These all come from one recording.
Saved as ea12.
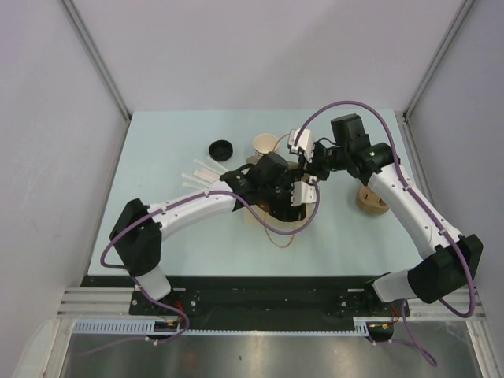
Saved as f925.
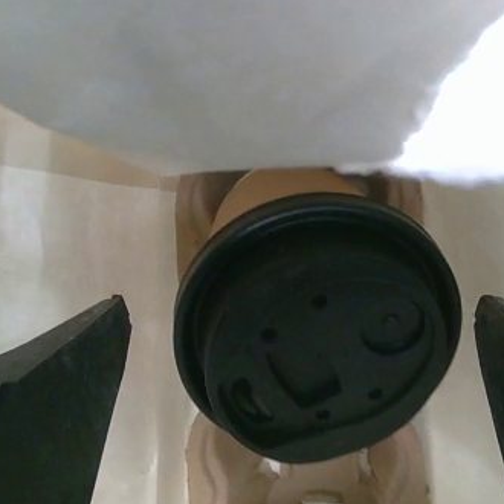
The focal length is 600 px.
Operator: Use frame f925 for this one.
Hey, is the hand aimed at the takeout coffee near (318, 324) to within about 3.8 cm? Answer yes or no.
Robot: yes
